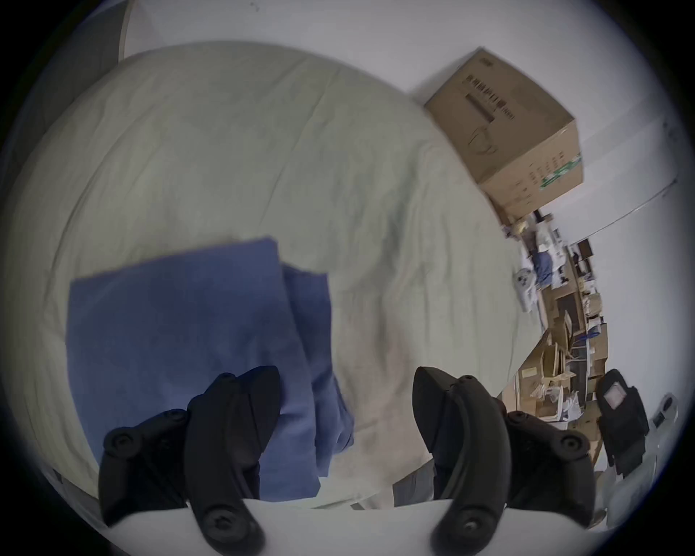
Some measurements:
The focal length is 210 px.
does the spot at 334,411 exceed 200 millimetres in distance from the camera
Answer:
No.
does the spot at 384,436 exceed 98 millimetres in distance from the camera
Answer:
Yes.
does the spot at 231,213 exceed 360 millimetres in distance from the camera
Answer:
No.
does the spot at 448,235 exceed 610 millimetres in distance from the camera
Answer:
No.
